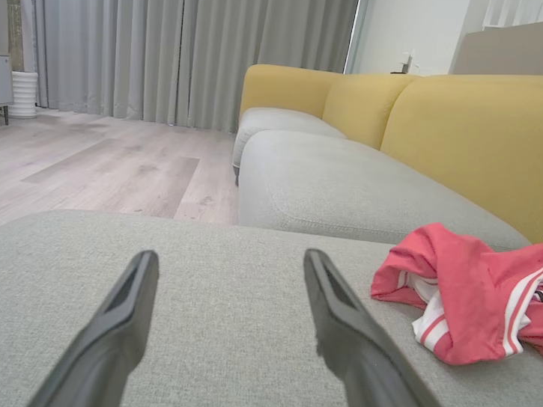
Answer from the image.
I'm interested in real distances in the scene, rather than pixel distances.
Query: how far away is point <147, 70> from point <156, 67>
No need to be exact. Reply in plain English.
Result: Between point <156, 67> and point <147, 70>, the distance is 0.1 m.
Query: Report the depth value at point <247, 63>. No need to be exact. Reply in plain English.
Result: The distance between the camera and point <247, 63> comes out to 3.6 m.
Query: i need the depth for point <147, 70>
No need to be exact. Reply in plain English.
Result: Along the camera's viewing axis, point <147, 70> is 3.5 m out.
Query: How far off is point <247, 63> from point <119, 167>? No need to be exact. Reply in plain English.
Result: The actual distance between point <119, 167> and point <247, 63> is close to 2.1 m.
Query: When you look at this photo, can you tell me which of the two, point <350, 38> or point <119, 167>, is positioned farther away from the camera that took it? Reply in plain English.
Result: Of point <350, 38> and point <119, 167>, the camera is farther from point <350, 38>.
